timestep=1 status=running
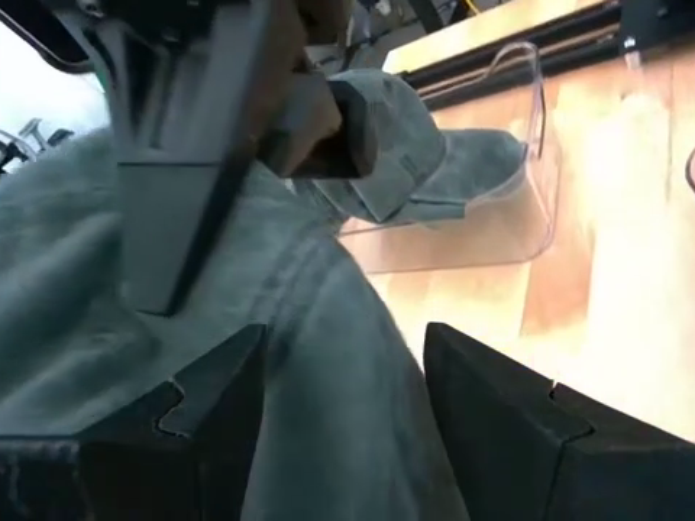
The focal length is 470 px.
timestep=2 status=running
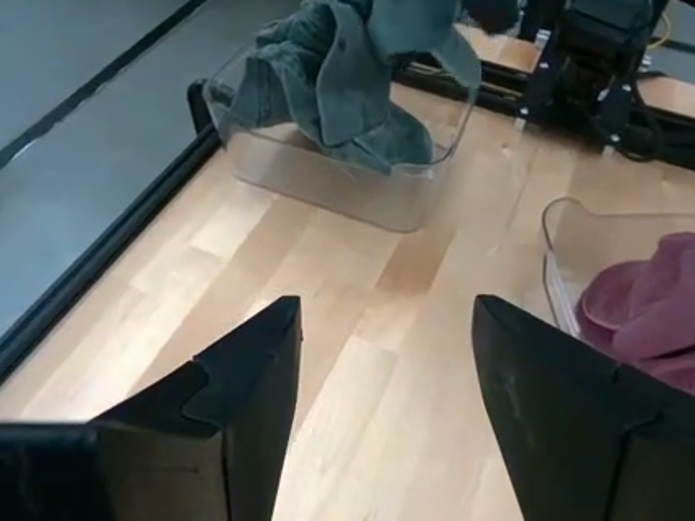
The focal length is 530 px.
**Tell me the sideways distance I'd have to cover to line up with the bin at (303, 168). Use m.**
0.051 m to the left.

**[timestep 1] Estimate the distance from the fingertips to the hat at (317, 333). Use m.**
0.009 m.

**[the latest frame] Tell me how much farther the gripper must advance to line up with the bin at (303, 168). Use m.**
0.427 m.

